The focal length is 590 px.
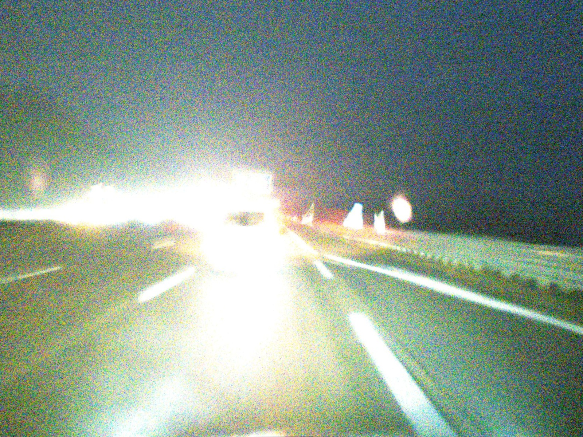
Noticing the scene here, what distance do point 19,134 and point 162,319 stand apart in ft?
81.6

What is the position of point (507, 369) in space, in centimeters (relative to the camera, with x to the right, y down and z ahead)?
(228, 152, 617)

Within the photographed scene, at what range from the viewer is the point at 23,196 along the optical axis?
99.2 ft

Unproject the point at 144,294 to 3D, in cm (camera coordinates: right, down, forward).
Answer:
(-276, 137, 1115)

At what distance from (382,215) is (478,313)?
2149cm

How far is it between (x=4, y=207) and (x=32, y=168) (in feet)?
7.62

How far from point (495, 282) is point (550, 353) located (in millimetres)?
7211

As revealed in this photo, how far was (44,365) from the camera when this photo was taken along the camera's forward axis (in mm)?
6029

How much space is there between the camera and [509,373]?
5923mm

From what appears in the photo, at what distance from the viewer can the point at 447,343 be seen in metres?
7.21

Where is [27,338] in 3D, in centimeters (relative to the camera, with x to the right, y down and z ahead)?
(-329, 143, 740)

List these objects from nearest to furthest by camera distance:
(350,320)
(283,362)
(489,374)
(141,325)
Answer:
(489,374)
(283,362)
(141,325)
(350,320)

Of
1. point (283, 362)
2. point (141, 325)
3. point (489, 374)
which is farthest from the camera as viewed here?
point (141, 325)

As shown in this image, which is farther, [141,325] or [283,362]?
[141,325]

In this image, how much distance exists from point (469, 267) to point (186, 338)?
38.6ft

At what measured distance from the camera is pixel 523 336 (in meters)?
7.94

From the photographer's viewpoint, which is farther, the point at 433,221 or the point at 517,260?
the point at 433,221

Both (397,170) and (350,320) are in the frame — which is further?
(397,170)

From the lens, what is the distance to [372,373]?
590 cm

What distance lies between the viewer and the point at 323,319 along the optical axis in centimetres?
875

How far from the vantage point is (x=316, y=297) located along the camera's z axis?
11.5m

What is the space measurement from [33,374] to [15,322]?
298cm

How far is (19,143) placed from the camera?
98.3ft
